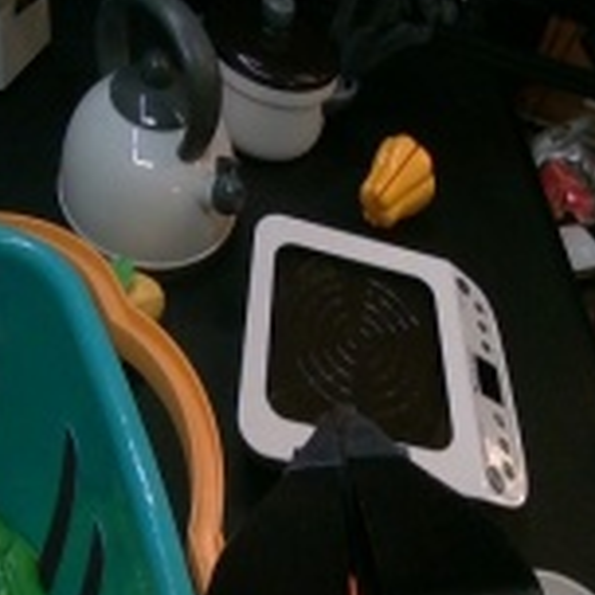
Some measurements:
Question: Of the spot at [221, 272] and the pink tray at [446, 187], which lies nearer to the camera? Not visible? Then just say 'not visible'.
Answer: not visible

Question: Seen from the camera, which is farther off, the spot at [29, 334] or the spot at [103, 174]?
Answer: the spot at [103, 174]

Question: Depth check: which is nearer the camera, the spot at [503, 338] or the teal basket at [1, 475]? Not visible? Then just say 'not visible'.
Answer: the teal basket at [1, 475]

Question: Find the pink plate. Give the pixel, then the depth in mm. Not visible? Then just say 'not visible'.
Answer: not visible

